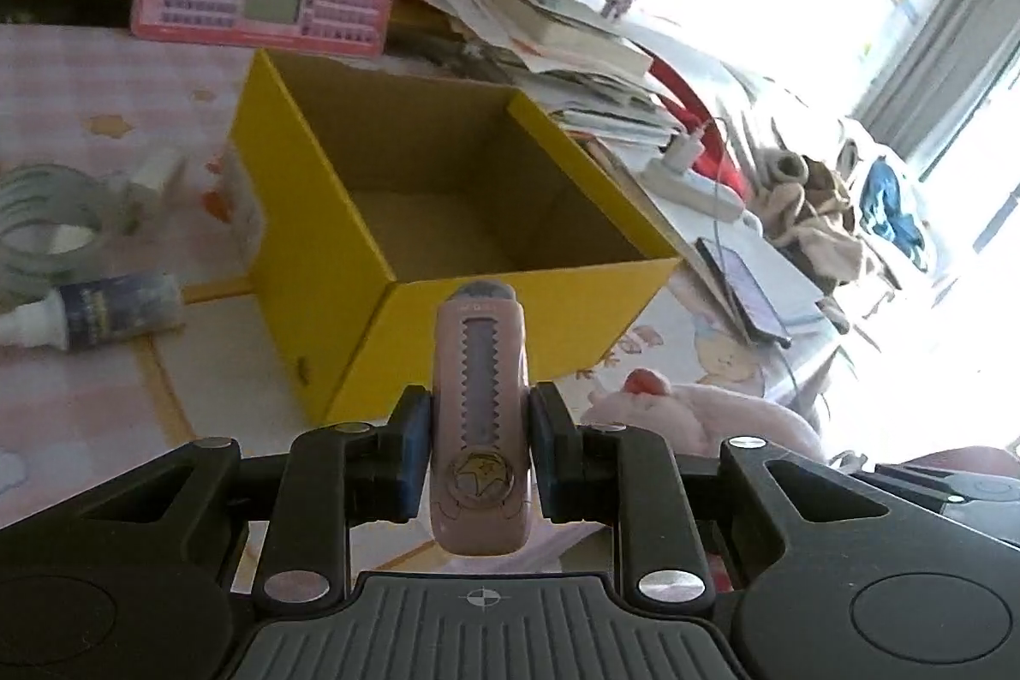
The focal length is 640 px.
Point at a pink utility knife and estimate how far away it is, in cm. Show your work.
Position in the image: (482, 417)
Edges: (433, 418), (523, 418)
Apparent size = 523 - 433 = 90 px
Actual size: about 1.8 cm
Distance = focal length * actual size / apparent size = 640 * 1.8 / 90 = 12.8 cm
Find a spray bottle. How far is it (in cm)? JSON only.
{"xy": [91, 319], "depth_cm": 28.1}
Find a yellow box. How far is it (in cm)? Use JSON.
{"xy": [331, 203], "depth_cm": 31.1}
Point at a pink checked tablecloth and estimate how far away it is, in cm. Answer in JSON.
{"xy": [56, 83], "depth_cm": 44.5}
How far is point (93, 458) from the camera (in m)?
0.254
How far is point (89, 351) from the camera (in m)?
0.295
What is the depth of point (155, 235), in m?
0.382
